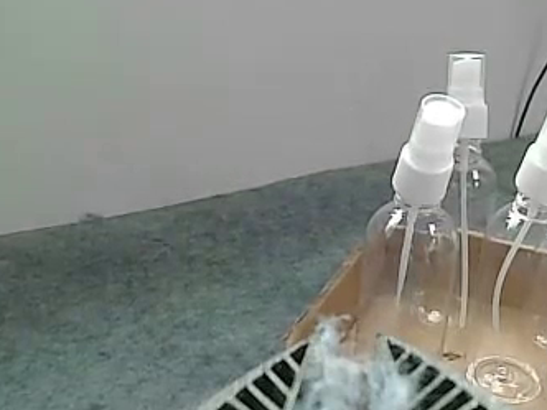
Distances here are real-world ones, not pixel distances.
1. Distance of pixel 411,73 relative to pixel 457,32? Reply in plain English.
The straight-line distance between pixel 457,32 and pixel 411,73 is 5.6 centimetres.
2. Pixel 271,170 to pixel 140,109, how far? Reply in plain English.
The direct distance between pixel 271,170 and pixel 140,109 works out to 12.5 centimetres.
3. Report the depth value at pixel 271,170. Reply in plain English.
Pixel 271,170 appears at a camera distance of 62.4 centimetres.
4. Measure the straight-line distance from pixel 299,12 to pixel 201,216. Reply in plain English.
distance from pixel 299,12 to pixel 201,216 is roughly 17.4 centimetres
